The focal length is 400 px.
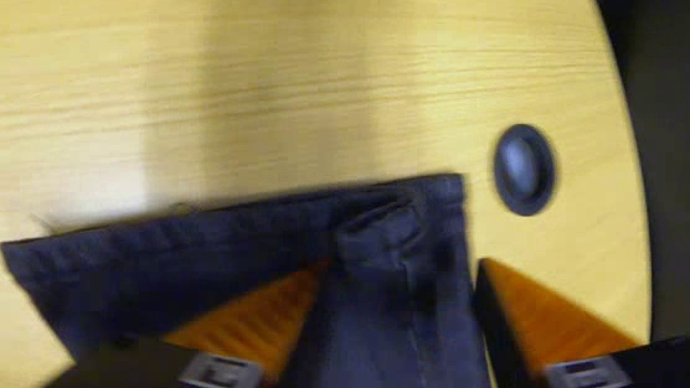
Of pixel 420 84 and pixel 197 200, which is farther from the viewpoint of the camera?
pixel 420 84

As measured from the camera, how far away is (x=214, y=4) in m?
0.164

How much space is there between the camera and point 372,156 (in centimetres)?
19.8

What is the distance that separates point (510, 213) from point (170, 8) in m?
0.233

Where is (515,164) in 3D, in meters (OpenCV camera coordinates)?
(0.109, -0.019, 0.239)

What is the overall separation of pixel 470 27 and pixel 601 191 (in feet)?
0.624

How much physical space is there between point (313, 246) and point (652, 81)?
0.347 meters

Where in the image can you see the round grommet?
(524,169)

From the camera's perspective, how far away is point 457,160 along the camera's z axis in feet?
0.719

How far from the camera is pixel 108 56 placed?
14.6cm

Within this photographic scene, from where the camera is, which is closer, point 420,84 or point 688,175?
point 420,84

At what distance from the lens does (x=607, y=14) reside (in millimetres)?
292

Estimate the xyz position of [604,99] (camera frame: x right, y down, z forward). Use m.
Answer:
(0.229, -0.086, 0.288)

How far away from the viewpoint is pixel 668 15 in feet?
0.764

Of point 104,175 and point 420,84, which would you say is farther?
point 420,84

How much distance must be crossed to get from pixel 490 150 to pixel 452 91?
0.159ft

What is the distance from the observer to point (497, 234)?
23.2cm

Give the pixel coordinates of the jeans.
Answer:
[367,301]

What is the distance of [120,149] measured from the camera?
151mm
